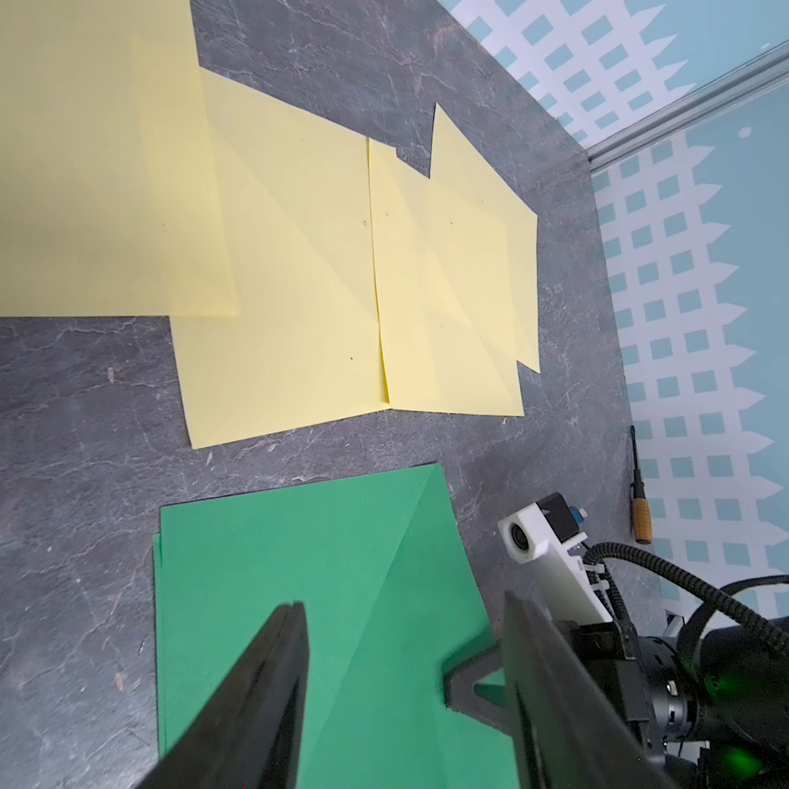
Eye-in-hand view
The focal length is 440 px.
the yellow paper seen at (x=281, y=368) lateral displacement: Left: 6.5 cm.
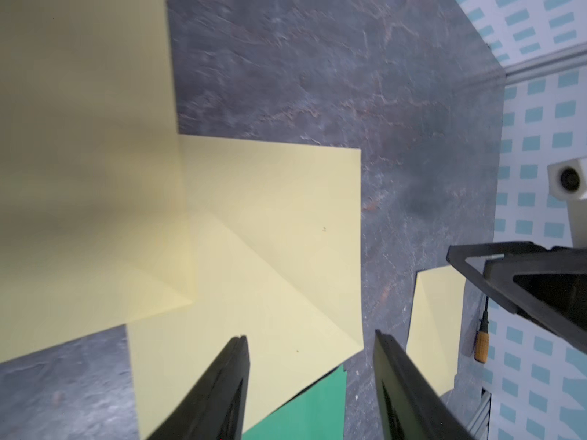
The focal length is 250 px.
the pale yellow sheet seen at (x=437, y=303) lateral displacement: Right: 19.8 cm.
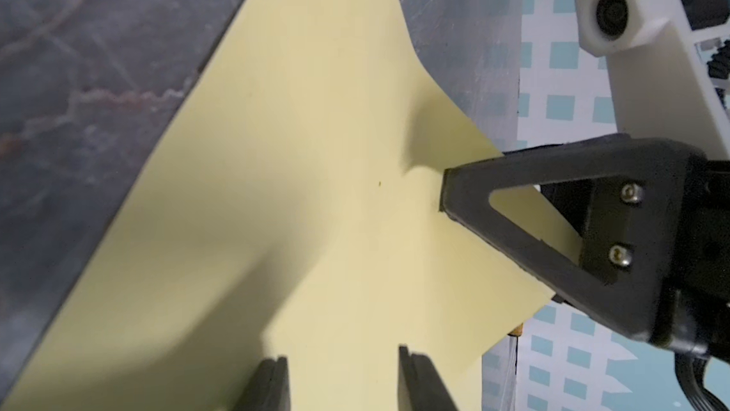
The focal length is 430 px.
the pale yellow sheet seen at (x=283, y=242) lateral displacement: Left: 1.2 cm.
